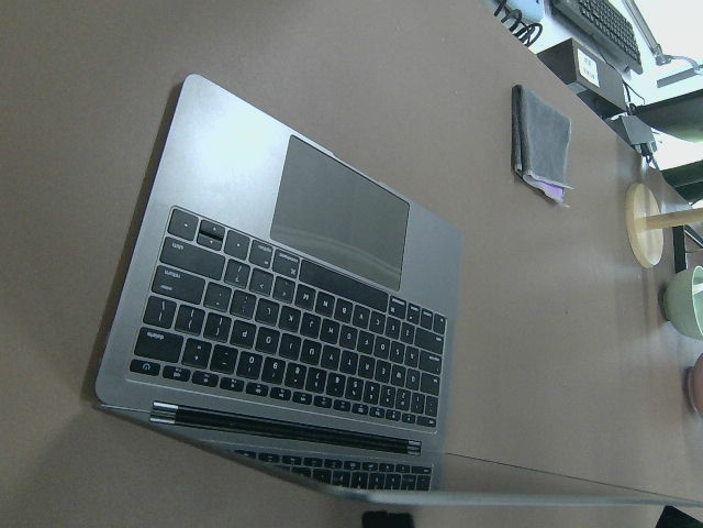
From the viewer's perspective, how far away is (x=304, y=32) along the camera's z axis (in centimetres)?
41.8

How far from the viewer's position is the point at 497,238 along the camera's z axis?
1.895 ft

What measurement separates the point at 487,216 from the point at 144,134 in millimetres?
377

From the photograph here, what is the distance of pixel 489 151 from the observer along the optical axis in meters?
0.588

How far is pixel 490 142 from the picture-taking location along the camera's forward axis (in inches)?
23.33

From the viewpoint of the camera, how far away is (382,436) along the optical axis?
16.11 inches

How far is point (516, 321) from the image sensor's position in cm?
58.2

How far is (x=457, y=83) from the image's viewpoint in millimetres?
562

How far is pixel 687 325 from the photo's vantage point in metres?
0.890

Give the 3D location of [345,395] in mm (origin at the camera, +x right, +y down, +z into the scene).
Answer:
(-5, 97, 387)

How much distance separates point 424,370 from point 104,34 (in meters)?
0.346

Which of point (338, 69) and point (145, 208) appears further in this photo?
point (338, 69)

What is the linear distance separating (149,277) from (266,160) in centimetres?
12.1

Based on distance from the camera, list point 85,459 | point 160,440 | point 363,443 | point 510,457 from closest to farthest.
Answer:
1. point 85,459
2. point 160,440
3. point 363,443
4. point 510,457

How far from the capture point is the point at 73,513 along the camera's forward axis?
26.6 centimetres

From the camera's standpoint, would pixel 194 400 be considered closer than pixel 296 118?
Yes

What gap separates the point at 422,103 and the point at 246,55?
0.663 ft

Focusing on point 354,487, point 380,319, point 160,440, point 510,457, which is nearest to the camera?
point 354,487

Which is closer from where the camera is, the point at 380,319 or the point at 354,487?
the point at 354,487

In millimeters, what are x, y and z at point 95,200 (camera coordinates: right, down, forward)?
(-147, -38, 293)

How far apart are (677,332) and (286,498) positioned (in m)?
0.895

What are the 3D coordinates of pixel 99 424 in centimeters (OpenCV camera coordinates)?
(-13.9, 8.6, 28.0)

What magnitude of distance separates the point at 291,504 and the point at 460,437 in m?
0.198
